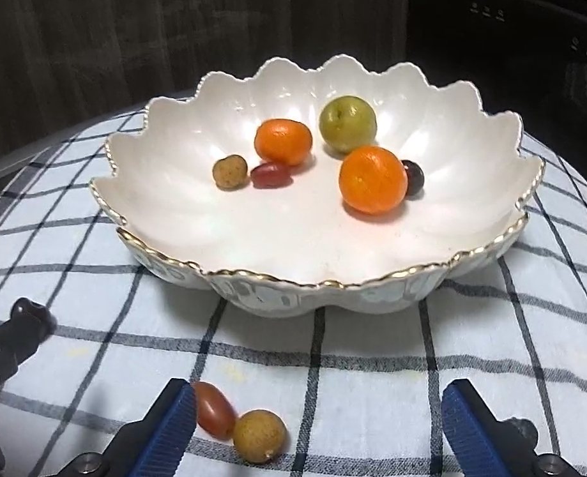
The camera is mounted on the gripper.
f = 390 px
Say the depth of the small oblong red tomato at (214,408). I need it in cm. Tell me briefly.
15.9 cm, roughly.
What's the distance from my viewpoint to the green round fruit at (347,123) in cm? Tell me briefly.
I'd estimate 29.8 cm.
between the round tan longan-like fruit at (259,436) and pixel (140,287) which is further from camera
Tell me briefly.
Looks like pixel (140,287).
